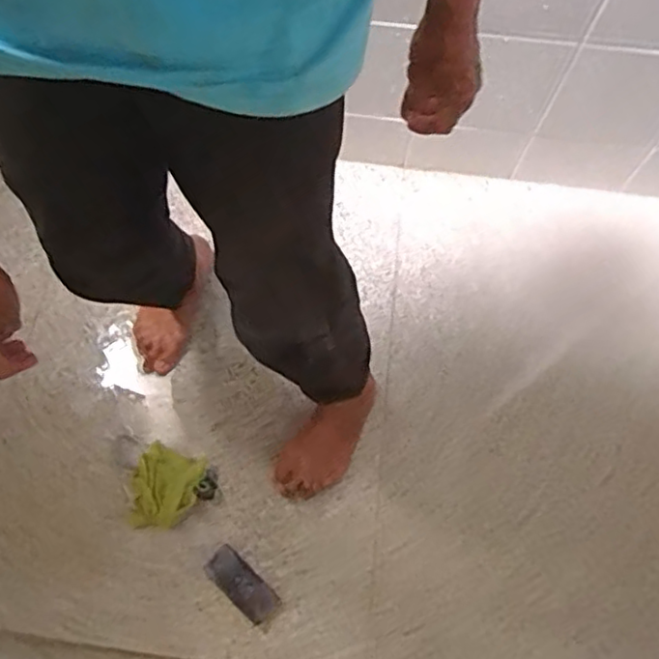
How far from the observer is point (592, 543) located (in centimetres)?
96.8

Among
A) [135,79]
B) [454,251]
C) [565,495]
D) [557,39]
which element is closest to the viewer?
[135,79]

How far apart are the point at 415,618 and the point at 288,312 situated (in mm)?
548

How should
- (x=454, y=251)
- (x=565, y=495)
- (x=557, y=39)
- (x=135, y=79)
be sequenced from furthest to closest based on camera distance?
(x=454, y=251), (x=565, y=495), (x=557, y=39), (x=135, y=79)

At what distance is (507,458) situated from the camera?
39.81 inches

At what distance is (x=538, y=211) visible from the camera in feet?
3.964

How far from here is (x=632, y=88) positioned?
3.208ft

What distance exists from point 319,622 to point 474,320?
1.715ft

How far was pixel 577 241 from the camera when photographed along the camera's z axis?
1.195 m

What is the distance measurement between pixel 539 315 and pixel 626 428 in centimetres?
22.0

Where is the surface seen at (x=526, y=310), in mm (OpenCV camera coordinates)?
(336, -36, 1119)

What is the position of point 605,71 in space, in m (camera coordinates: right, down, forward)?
(0.412, -0.388, 0.948)

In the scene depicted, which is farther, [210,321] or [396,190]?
[396,190]

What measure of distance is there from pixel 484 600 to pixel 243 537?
1.141ft

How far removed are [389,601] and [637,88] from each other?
2.772 ft

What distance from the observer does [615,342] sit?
111.1 cm

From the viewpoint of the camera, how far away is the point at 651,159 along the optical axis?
1109 mm

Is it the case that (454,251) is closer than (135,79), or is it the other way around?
(135,79)

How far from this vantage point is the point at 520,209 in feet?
3.947

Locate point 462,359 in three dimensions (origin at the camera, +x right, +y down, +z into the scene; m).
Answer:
(0.215, 0.046, 1.066)

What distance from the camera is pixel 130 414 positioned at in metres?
1.014

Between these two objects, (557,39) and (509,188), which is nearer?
(557,39)

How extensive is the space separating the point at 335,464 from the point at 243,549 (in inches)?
7.02
